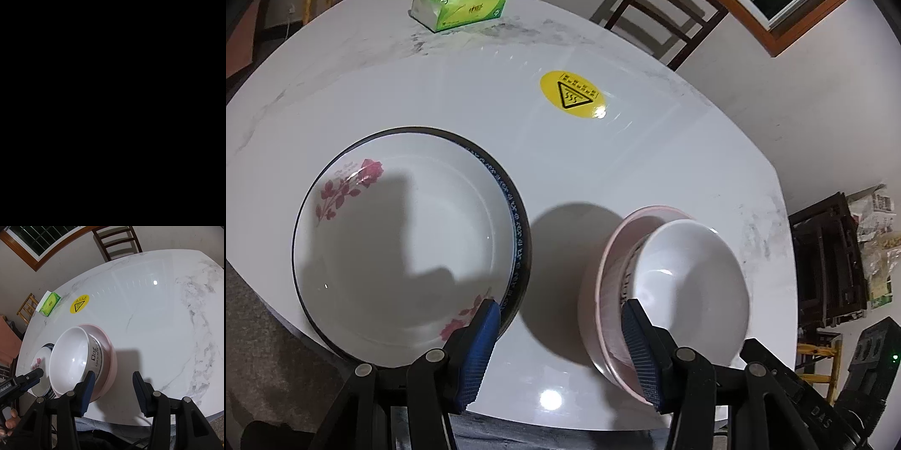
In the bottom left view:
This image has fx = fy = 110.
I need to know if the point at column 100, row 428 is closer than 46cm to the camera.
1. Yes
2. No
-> 1
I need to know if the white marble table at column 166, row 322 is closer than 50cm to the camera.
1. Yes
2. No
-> 1
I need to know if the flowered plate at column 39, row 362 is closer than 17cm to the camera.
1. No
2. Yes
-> 1
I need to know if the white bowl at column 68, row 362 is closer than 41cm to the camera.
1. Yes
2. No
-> 1
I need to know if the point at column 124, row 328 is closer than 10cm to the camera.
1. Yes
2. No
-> 2
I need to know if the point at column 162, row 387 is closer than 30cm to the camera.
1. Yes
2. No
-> 1
